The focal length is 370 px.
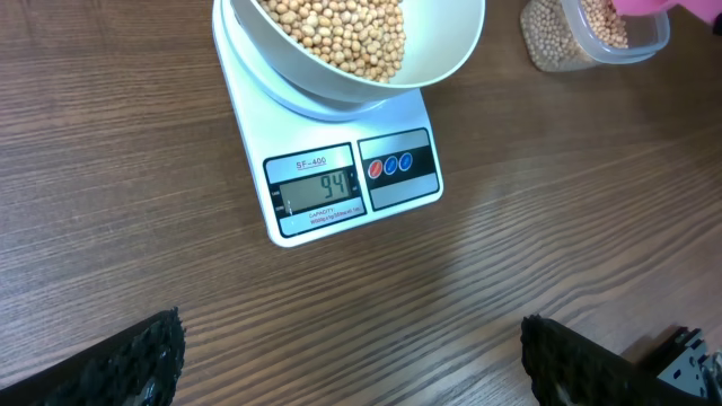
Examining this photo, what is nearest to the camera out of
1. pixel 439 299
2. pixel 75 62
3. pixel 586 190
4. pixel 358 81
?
pixel 358 81

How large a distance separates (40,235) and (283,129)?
0.15m

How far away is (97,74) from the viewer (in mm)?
228

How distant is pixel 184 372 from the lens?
0.23 metres

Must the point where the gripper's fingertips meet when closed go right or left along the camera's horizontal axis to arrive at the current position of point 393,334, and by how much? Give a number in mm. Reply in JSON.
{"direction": "right", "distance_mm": 25}

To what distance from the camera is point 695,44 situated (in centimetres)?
59.4

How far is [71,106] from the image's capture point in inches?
8.66

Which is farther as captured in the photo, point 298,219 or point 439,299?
point 439,299

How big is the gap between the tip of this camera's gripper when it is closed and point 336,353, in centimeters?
18.9

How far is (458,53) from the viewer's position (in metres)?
0.23

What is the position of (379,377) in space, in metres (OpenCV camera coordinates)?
(0.013, 0.133, 0.279)

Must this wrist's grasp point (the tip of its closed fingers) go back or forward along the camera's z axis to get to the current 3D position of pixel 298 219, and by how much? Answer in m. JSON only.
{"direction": "forward", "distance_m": 0.158}

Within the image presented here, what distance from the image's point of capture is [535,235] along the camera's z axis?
14.63 inches

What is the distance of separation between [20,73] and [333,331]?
252 mm

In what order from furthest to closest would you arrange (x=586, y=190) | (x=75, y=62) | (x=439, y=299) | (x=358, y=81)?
(x=586, y=190)
(x=439, y=299)
(x=75, y=62)
(x=358, y=81)

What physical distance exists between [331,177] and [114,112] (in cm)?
14.4

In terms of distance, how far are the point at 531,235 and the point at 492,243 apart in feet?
0.18

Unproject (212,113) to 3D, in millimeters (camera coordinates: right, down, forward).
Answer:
(-104, -63, 254)

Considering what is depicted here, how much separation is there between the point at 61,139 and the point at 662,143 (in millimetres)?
667

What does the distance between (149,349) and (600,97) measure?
1.772 ft

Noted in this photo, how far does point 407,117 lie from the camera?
0.975ft

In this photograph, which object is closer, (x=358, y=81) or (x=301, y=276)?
(x=358, y=81)

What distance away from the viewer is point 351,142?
0.27m

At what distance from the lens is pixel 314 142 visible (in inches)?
10.22

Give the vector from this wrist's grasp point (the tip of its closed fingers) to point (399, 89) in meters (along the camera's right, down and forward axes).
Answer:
(0.021, -0.096, 0.105)

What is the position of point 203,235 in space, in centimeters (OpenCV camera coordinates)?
(-10.5, 2.1, 24.1)

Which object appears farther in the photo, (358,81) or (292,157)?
(292,157)
